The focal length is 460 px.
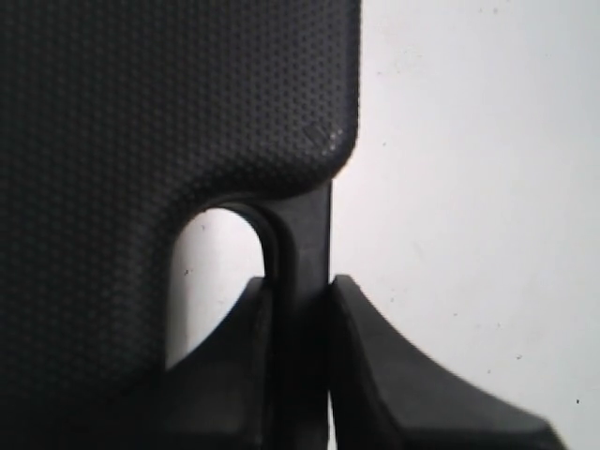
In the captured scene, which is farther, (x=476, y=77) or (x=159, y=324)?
(x=476, y=77)

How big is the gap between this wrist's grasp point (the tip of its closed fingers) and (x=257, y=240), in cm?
5.8

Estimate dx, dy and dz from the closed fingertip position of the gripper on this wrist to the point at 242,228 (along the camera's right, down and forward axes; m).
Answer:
(-0.022, -0.023, 0.050)

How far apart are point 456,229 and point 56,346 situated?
190 mm

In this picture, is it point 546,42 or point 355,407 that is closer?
point 355,407

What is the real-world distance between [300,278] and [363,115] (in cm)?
11.1

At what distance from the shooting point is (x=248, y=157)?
79mm

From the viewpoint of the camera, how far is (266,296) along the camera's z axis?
10.2cm

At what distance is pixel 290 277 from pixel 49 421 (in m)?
0.051

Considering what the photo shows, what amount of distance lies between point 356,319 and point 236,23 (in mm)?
59

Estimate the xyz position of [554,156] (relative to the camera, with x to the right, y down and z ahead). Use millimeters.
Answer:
(145, -27, 264)

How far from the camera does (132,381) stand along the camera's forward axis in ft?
0.249

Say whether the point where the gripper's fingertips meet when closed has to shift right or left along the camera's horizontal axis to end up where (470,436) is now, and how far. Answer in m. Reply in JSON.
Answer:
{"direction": "right", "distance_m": 0.017}

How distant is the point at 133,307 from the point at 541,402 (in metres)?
0.261

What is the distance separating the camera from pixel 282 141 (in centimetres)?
8.1

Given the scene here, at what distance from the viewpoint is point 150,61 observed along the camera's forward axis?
0.075 m

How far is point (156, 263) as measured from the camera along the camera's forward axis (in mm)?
78

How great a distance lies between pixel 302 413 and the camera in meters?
0.106

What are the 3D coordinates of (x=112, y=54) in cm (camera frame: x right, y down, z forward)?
(-3.0, -2.4, 7.4)

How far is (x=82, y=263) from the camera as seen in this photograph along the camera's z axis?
0.241ft

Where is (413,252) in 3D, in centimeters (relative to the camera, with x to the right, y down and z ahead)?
(5.3, 2.2, 21.1)

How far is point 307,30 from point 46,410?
0.076m

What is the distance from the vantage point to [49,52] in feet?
0.237

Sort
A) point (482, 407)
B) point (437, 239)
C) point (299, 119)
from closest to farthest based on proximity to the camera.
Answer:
point (482, 407)
point (299, 119)
point (437, 239)

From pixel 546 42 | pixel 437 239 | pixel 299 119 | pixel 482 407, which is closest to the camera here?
pixel 482 407

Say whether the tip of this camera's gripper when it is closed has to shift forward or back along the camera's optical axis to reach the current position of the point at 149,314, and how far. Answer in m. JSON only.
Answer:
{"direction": "back", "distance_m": 0.042}
